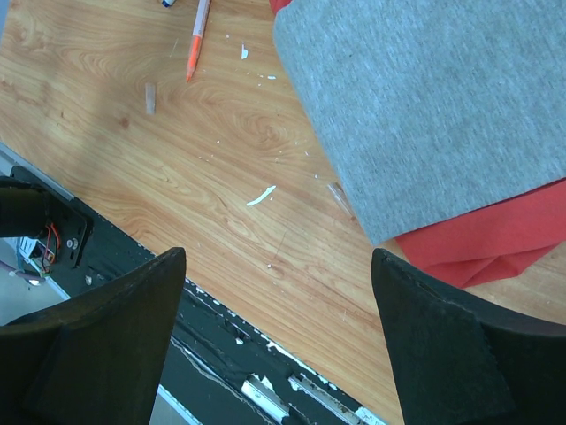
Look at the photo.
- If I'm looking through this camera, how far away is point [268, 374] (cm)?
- I'd estimate 30.2 centimeters.
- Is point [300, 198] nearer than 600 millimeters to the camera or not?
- Yes
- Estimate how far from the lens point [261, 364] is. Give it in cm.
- 30.6 centimeters or so.
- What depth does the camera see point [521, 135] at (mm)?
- Point [521, 135] sits about 189 millimeters away.
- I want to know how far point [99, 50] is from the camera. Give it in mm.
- 426 millimeters.
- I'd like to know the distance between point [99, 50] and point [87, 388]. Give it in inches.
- About 18.2 inches apart.
